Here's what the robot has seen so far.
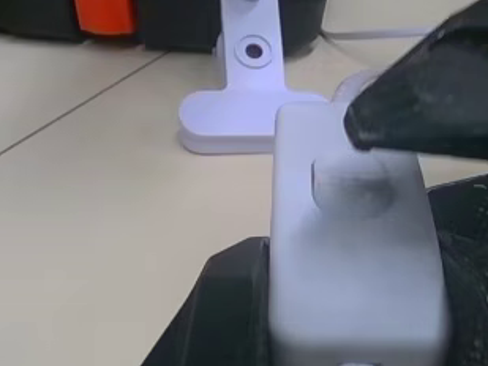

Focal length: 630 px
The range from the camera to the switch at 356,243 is 8.6 cm.
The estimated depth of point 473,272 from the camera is 7.6 cm.
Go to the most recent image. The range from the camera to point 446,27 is 7.9 cm.
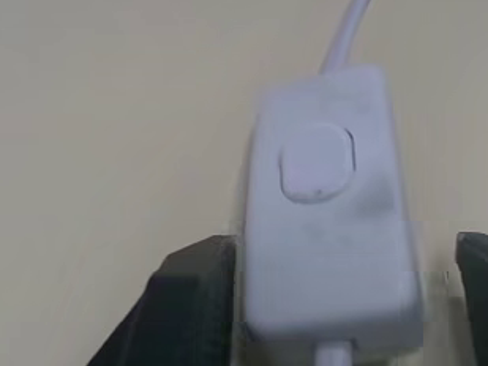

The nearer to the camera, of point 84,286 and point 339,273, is point 339,273.
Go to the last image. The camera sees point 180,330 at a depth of 7.5 cm.
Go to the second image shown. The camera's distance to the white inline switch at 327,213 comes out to 9.4 cm.
